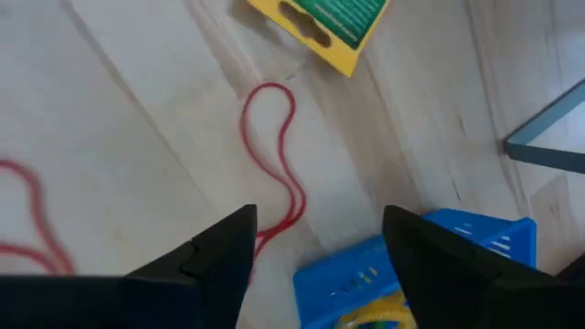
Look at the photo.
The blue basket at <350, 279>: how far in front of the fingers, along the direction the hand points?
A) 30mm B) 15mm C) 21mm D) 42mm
D)
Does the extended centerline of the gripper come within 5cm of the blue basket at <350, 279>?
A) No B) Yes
A)
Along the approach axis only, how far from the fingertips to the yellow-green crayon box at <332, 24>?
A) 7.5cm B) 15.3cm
A)
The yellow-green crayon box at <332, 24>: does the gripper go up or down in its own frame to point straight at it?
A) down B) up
B)
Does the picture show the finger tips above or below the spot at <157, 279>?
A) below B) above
B)
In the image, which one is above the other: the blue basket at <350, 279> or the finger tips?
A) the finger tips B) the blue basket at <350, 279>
A)
